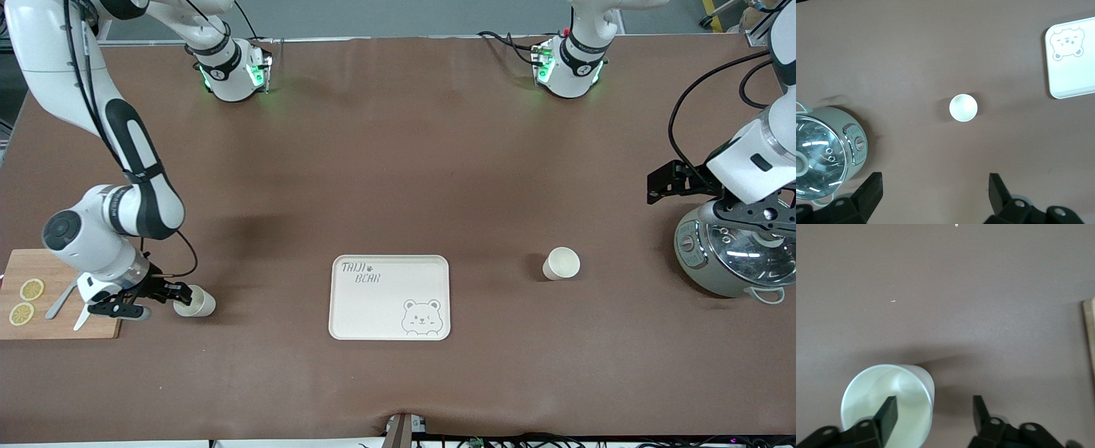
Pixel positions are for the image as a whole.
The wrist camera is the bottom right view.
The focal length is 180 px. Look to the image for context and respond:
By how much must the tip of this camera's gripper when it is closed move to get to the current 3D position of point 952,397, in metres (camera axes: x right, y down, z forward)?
(0.018, 0.015, 0.056)

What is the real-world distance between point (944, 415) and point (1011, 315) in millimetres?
146

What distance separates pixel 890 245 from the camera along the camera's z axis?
234 mm

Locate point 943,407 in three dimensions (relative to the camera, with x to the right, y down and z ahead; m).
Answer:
(-0.004, 0.086, 0.220)

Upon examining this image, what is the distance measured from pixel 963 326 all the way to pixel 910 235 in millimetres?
137

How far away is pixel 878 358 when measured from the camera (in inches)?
9.03

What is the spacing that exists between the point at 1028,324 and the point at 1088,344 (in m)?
0.072

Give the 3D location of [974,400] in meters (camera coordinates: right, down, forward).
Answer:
(0.022, 0.051, 0.144)

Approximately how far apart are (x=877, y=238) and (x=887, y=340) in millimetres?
136

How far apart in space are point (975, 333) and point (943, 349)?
0.043m

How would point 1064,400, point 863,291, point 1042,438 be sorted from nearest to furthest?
point 1042,438 → point 1064,400 → point 863,291

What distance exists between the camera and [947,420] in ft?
0.718

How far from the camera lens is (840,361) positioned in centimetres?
23.4

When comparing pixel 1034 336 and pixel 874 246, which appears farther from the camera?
pixel 874 246

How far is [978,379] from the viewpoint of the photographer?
217 mm

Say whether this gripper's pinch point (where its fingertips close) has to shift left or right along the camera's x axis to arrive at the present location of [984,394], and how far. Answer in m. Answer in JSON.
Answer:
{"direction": "right", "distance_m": 0.056}

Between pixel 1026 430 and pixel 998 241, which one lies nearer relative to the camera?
pixel 1026 430

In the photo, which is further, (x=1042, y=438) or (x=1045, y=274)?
(x=1045, y=274)

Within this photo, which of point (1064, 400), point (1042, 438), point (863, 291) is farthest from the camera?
point (863, 291)

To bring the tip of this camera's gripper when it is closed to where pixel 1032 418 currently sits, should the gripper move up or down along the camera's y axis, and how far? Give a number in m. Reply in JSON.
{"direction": "down", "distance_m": 0.037}

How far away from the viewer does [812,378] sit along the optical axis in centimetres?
23.6

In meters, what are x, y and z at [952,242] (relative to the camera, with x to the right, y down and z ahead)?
(0.008, -0.119, 0.227)

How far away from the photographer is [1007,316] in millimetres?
217

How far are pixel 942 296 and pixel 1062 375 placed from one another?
17.0 centimetres

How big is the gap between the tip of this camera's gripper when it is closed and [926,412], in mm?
43

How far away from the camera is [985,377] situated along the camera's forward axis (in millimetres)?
217

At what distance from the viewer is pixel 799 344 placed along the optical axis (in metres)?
0.239
